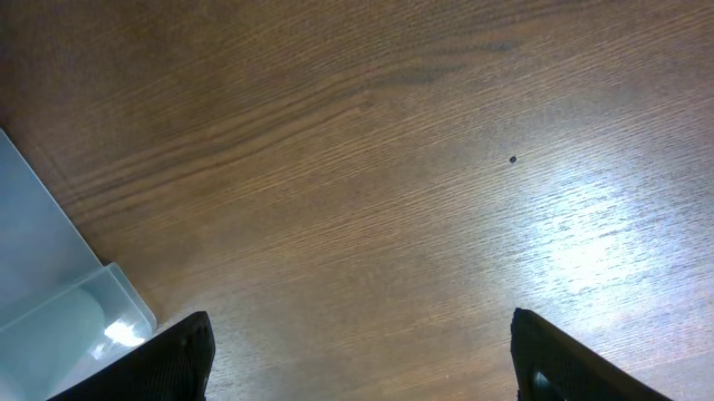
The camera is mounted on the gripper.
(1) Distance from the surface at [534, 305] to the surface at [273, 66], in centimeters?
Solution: 26.7cm
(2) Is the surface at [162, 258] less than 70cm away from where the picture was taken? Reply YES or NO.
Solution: YES
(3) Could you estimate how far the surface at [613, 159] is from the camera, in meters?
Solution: 0.248m
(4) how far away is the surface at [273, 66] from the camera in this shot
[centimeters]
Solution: 23.8cm
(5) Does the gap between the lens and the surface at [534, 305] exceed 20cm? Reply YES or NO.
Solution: YES
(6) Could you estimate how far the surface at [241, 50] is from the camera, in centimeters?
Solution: 23.6cm
